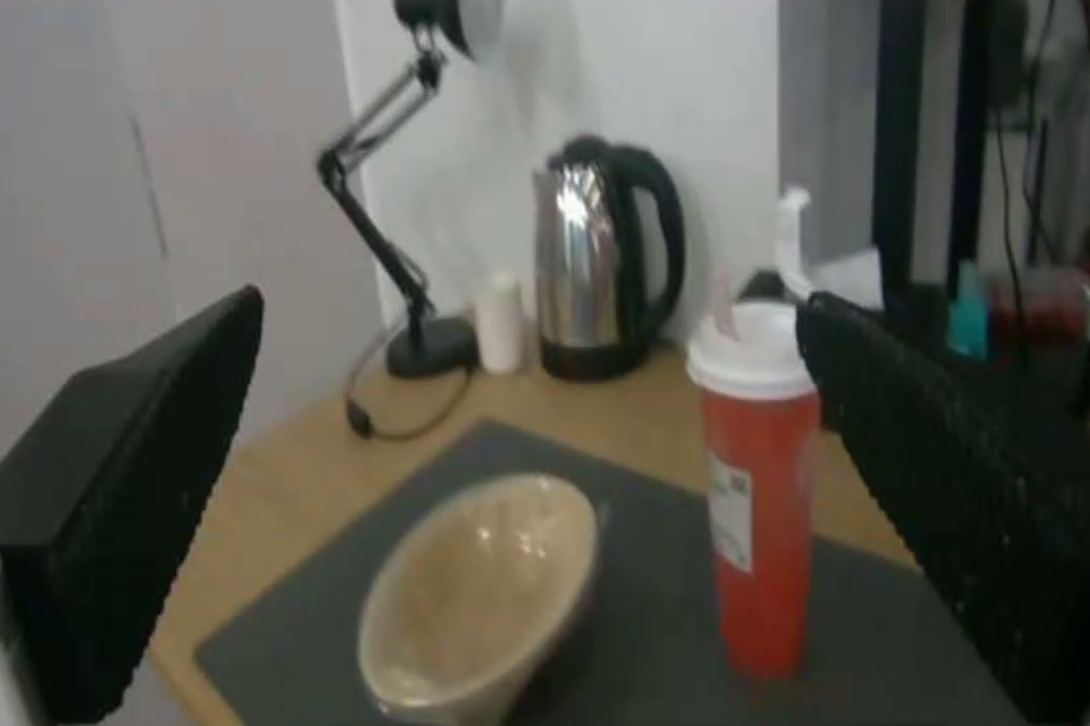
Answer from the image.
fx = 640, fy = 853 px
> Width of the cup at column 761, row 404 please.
I'd put it at 6.3 centimetres.
